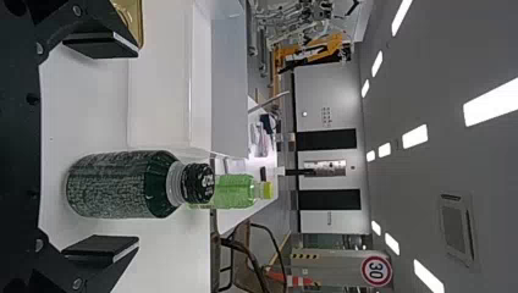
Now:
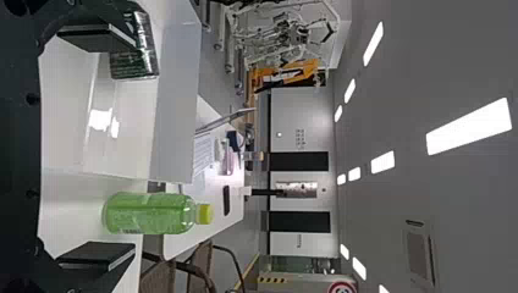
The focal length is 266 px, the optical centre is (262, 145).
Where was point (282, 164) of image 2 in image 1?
[309, 143]
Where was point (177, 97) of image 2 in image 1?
[230, 87]
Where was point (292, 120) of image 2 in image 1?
[317, 98]
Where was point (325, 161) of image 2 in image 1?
[353, 138]
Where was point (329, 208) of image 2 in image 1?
[358, 185]
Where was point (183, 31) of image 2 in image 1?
[230, 25]
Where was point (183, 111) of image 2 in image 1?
[237, 100]
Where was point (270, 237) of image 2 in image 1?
[300, 215]
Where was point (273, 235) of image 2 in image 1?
[302, 213]
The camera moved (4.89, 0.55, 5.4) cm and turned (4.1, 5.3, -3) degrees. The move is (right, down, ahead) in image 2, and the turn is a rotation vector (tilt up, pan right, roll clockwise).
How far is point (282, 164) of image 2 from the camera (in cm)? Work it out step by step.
In image 1: (309, 143)
Lens distortion: small
With the camera's turn undone = (309, 143) rotated by (-4.1, -5.3, 3) degrees = (284, 164)
Disparity in x = 284 - 282 = 2 px, too small to triangulate
Depth by eye ≈ 751.7 cm
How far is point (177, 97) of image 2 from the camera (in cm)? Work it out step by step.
In image 1: (230, 87)
Lens distortion: small
With the camera's turn undone = (230, 87) rotated by (-4.1, -5.3, 3) degrees = (208, 104)
Disparity in x = 208 - 177 = 31 px
Pixels from centre = 208 - 262 = -54 px
Depth = (focal length × move right - pixels from centre × move ahead) / disparity = (266 × 4.89 - (-54) × 5.4) / 31 = (1300.74 - (-291.6)) / 31 = 1592.34 / 31 = 51.4 cm
